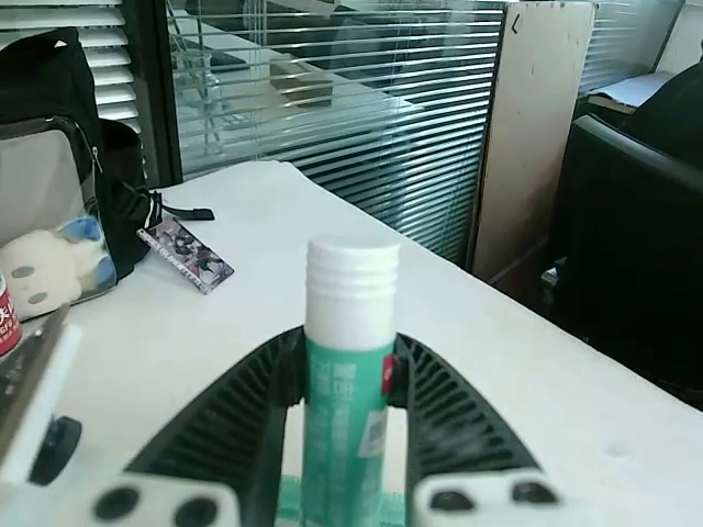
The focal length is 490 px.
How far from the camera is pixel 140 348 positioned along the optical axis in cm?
43.2

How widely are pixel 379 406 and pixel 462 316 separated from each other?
0.40m

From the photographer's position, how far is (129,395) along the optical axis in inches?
15.49

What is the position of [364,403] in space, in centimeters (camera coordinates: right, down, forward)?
(0.1, 3.5, 12.5)

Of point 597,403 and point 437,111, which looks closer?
point 597,403

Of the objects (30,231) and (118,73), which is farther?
(118,73)

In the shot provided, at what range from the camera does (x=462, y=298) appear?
0.53m

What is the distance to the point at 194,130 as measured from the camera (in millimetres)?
753

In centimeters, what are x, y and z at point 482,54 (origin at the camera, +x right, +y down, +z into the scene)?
(29.8, -51.4, 121.8)

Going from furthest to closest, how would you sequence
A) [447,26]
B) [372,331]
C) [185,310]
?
[447,26] > [185,310] > [372,331]

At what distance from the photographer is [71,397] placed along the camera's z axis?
38.5 cm

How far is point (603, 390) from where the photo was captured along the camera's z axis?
450 millimetres

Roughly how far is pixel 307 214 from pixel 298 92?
334 mm

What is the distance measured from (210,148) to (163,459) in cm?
76.2

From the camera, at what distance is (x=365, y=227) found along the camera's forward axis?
624 millimetres

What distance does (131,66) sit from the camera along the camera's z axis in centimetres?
64.6

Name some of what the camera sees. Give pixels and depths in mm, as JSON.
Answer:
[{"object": "plush toy", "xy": [49, 269], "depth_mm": 435}, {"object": "glue stick", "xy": [349, 363], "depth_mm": 123}, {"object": "small card", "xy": [185, 253], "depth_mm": 511}, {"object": "black bag", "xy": [66, 122], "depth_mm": 419}]

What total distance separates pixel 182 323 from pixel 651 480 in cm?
41.6
